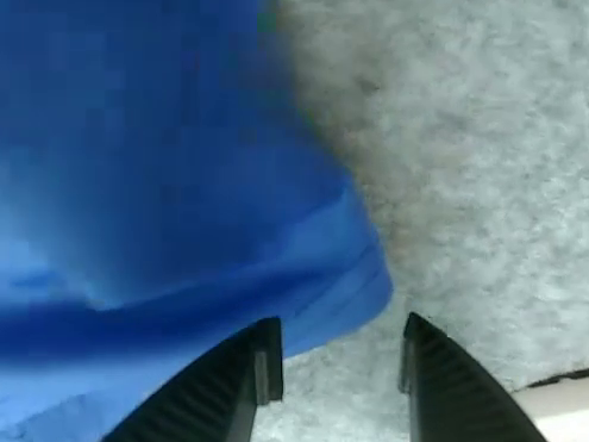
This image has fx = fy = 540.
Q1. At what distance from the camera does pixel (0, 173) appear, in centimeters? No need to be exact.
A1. about 13 cm

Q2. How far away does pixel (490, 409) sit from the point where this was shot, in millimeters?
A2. about 96 mm

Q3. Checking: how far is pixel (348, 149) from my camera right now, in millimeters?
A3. about 141 mm

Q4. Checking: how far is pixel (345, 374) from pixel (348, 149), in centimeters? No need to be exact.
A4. about 8 cm

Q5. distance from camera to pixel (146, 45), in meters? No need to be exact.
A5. about 0.13 m

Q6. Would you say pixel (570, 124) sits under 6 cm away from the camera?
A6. no

